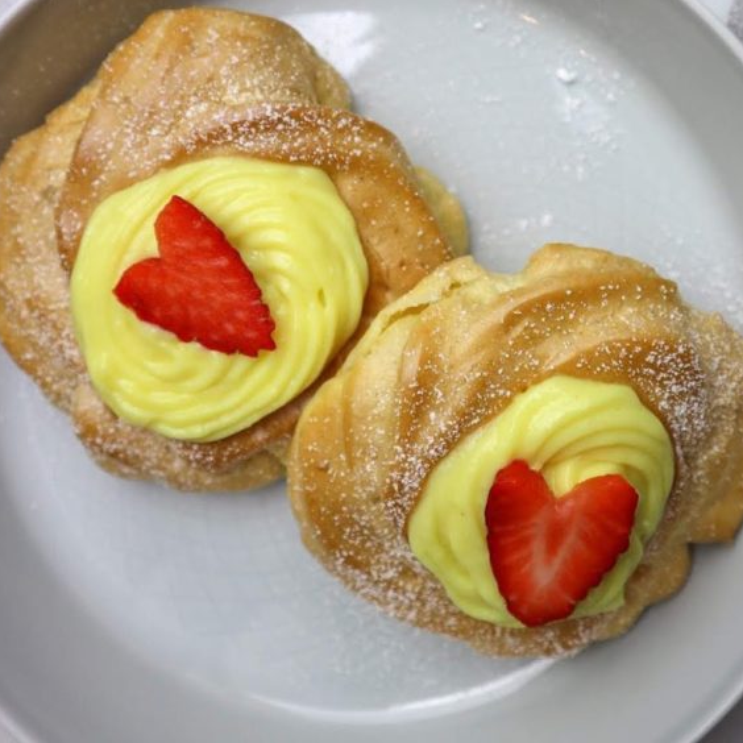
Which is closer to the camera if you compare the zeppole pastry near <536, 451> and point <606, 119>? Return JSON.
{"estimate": "zeppole pastry near <536, 451>"}

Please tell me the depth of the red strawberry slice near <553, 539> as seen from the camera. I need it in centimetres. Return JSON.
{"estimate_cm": 36.1}

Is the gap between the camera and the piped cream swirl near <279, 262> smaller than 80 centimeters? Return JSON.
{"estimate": true}

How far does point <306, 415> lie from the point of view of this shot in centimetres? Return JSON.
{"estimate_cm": 38.4}

